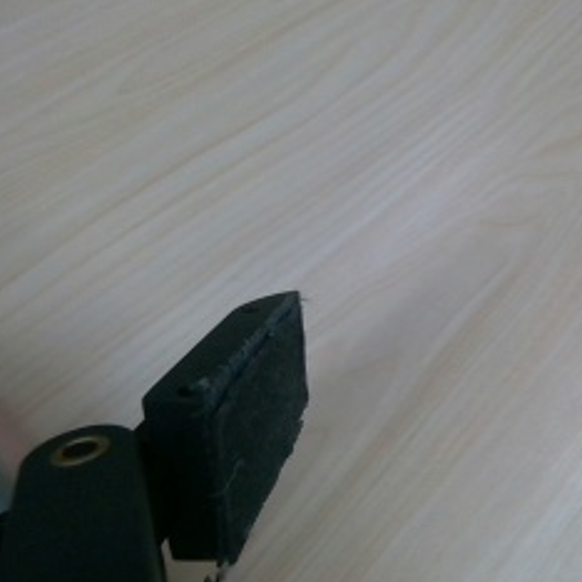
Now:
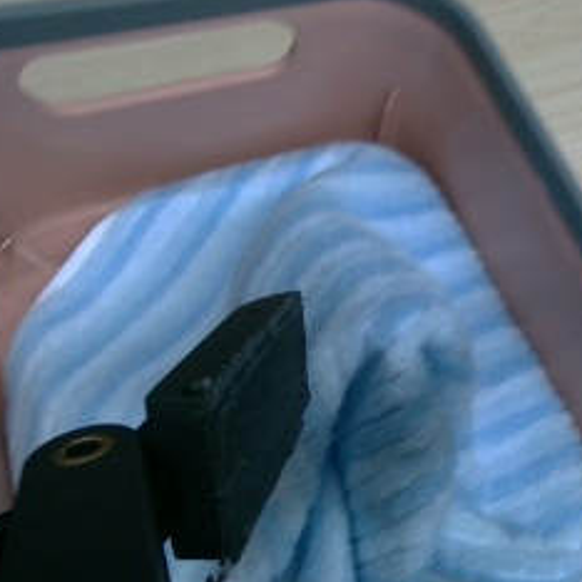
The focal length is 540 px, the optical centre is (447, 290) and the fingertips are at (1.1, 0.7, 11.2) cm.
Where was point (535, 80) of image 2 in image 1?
[131, 170]
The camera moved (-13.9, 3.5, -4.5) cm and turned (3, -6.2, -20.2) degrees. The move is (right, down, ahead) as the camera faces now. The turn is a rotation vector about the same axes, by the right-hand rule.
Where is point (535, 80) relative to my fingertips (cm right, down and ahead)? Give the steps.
Match in image 1: (131, 170)
Lens distortion: small
Without the rotation = (131, 170) rotated by (-3, 6.2, 20.2) degrees = (259, 119)
Shift in x = 259 - 535 = -276 px
Pixels from centre = 259 - 447 = -188 px
Depth = (focal length * move right - pixels from centre * move ahead) / shift = (540 * (-13.9) - (-188) * (-4.5)) / (-276) = (-7506 - 846) / (-276) = -8352 / (-276) = 30.3 cm
Right of the camera = (x - centre x) * depth / focal length = (535 - 447) * 30.3 / 540 = 4.9 cm
Down from the camera = (y - centre y) * depth / focal length = (80 - 290) * 30.3 / 540 = -11.8 cm
From the fingertips = (right, down, depth) - fingertips = (4.9, -11.8, 30.3) - (1.1, 0.7, 11.2) = (3.8, -12.5, 19.1) cm
Between the fingers? no
